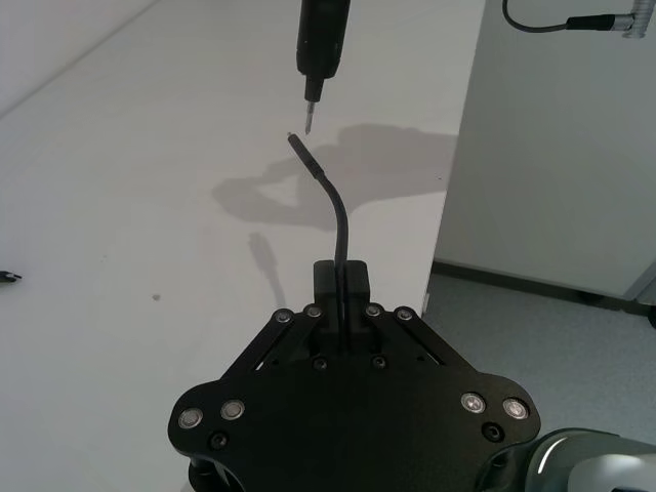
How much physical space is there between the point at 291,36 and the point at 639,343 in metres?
1.169

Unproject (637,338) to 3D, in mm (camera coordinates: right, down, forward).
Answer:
(843, 248, 1085)

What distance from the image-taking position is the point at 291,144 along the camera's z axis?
0.378m

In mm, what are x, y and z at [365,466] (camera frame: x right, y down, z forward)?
(8, 48, 88)

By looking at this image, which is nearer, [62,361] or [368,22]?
[62,361]

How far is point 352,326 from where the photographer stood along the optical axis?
149 mm

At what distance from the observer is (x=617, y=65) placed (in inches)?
27.68

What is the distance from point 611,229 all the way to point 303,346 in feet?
3.460

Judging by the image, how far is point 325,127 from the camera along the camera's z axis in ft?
1.300

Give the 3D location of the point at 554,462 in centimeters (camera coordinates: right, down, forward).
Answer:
(43.8, 41.5, 77.0)

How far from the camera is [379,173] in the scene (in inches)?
13.52

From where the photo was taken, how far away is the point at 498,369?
1.067 meters

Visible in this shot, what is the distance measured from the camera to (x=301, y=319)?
0.485 feet

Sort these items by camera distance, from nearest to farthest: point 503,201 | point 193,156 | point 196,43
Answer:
point 193,156, point 196,43, point 503,201

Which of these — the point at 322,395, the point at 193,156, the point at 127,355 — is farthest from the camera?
the point at 193,156

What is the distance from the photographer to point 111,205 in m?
0.358

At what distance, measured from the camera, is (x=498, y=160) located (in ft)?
3.017

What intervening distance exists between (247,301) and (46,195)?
24.4cm

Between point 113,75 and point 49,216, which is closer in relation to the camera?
point 49,216

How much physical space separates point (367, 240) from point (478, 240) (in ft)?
2.973

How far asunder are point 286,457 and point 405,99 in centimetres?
38.4

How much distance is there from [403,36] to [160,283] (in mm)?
412

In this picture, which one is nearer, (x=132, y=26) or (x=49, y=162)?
(x=49, y=162)
